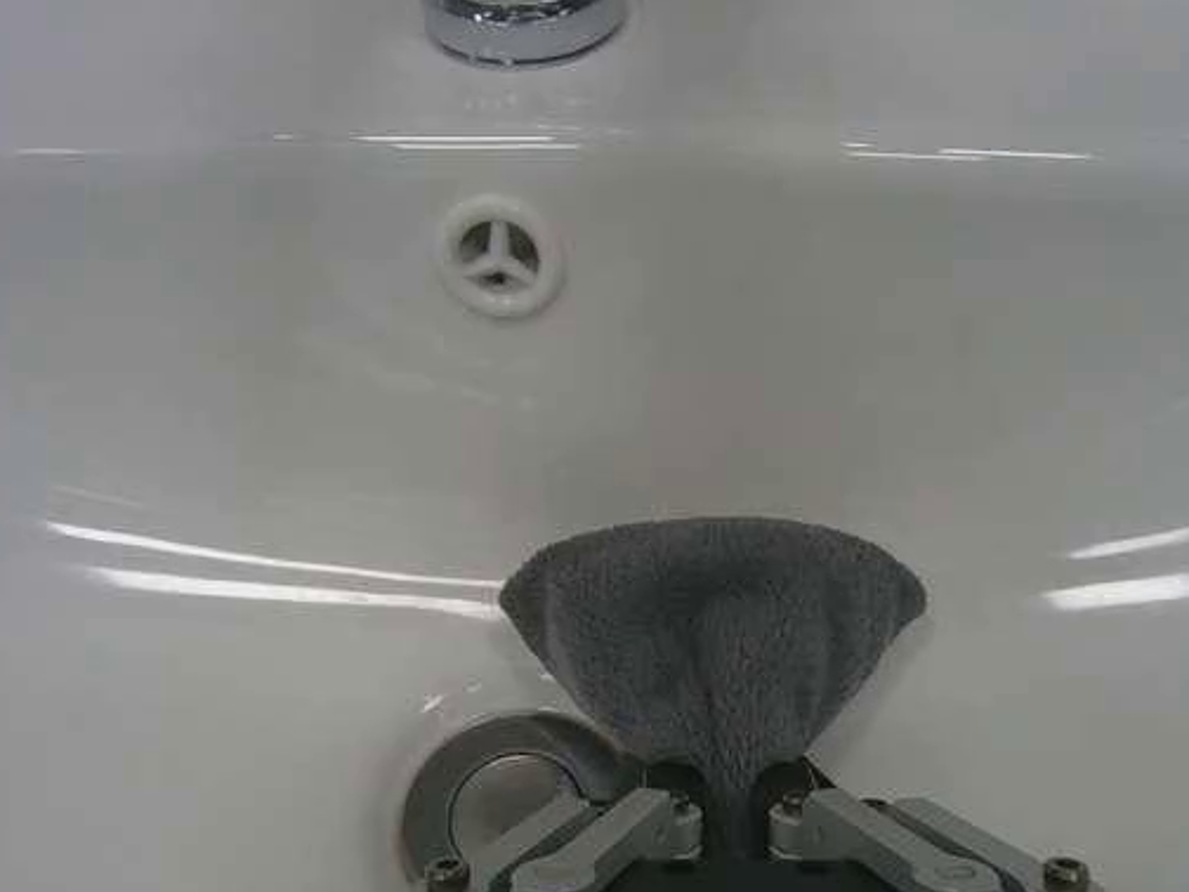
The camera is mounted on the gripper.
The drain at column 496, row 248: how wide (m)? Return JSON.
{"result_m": 0.026}
